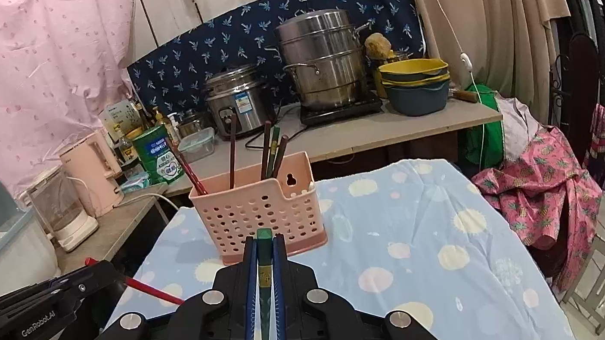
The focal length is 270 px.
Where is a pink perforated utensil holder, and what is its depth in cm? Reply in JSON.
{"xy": [284, 205], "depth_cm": 39.2}
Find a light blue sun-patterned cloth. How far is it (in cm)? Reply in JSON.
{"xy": [415, 240], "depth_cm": 35.8}
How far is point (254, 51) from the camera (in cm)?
111.9
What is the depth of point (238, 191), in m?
0.38
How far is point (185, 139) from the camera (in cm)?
106.9
